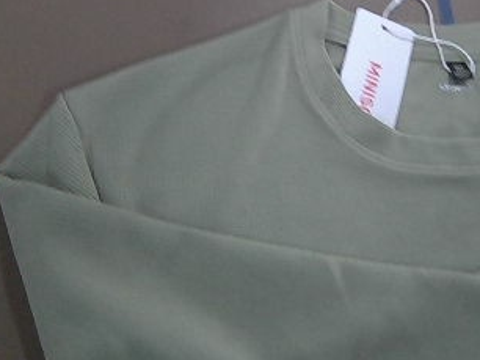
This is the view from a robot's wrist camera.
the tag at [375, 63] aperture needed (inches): 1.6
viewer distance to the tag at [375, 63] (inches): 17.7
